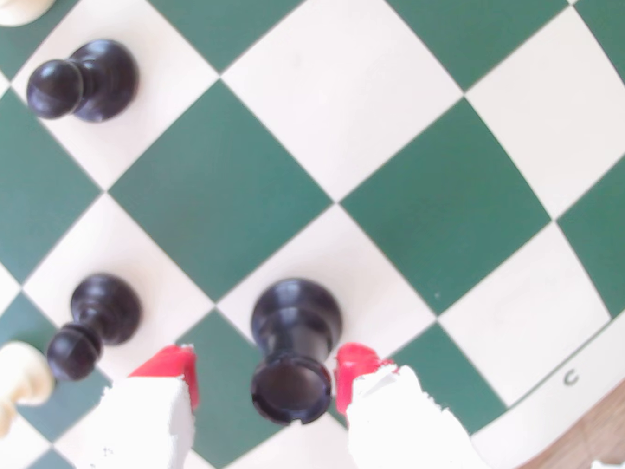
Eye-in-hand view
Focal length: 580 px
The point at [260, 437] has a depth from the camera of 142 millimetres.
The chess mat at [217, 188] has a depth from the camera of 123 millimetres.
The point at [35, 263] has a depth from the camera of 129 millimetres.
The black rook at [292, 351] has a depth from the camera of 108 millimetres.
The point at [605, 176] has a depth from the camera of 121 millimetres.
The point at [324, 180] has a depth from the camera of 123 millimetres.
